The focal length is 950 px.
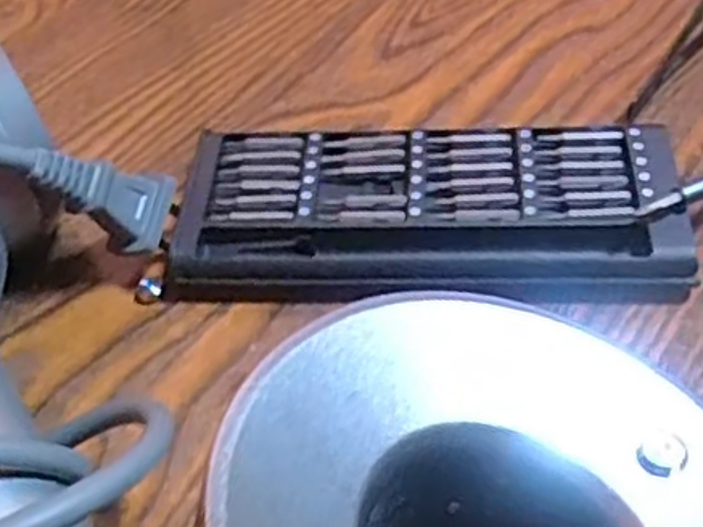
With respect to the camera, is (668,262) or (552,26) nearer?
(668,262)

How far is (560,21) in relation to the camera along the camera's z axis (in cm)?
37.6

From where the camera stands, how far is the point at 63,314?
29.6cm

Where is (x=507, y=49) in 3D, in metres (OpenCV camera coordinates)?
(0.061, -0.084, 0.367)

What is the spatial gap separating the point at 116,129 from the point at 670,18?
0.221 metres

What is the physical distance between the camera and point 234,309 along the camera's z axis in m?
0.294

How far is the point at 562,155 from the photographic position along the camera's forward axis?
1.009ft

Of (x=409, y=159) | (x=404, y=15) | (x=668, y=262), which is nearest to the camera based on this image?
(x=668, y=262)

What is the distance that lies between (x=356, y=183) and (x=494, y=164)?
46mm

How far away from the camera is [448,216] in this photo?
11.64 inches

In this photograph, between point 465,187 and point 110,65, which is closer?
point 465,187

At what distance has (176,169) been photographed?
339 millimetres

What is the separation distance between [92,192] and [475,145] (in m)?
0.125

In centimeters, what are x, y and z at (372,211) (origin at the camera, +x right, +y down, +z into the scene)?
(0.7, -1.7, 29.8)

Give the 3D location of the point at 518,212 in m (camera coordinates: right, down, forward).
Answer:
(0.051, -0.016, 0.293)

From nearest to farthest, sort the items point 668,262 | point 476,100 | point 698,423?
point 698,423
point 668,262
point 476,100

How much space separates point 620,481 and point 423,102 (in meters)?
0.237

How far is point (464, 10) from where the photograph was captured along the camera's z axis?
1.265 ft

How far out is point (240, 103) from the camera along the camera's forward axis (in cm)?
35.9

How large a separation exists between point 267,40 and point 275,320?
14.3 cm

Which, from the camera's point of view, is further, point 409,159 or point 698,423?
point 409,159

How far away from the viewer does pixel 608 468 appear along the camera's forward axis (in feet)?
0.438

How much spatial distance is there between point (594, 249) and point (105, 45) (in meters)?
0.223
